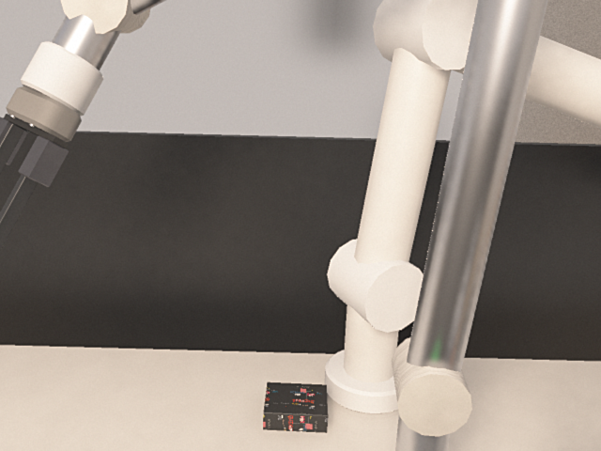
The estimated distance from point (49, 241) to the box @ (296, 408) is 560 millimeters.
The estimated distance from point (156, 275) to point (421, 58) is 617 millimeters.
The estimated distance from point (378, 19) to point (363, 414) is 526 millimeters.
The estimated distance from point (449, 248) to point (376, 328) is 293 millimeters.
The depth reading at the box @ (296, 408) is 773 millimeters.
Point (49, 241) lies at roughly 1036 millimeters from the camera.
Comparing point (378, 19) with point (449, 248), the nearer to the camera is point (449, 248).
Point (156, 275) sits 1061 millimeters from the camera.
